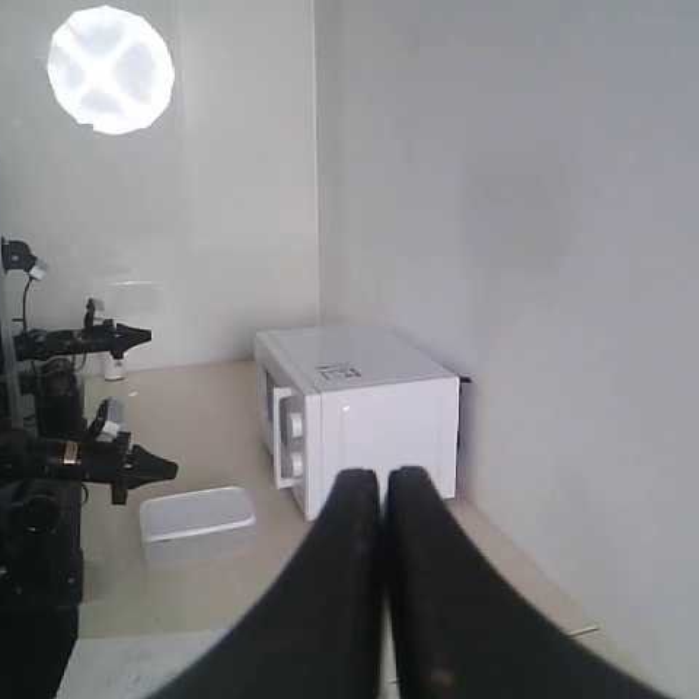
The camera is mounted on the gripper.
Give the pixel coordinates of the white microwave. Answer in JSON. -> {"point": [358, 408]}
What is the real-world size of the translucent plastic tub at its longest? Answer in feet. Answer in JSON. -> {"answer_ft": 0.6}
